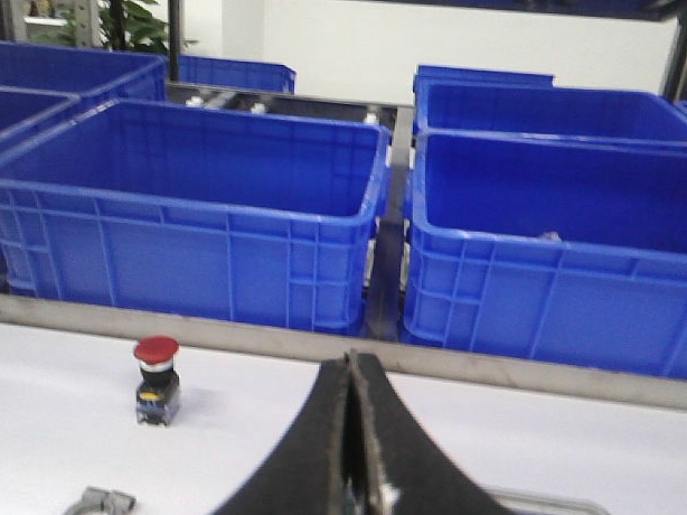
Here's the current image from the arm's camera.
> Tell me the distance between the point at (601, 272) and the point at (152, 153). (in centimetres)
Estimated: 65.7 centimetres.
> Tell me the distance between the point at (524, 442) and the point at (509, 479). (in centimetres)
Estimated: 5.3 centimetres.
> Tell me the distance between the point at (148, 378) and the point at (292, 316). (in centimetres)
Estimated: 17.2 centimetres.
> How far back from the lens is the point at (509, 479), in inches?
18.9 inches, roughly.
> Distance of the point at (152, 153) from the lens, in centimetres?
That's 85.7 centimetres.
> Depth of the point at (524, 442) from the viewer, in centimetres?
Close to 52.2 centimetres.
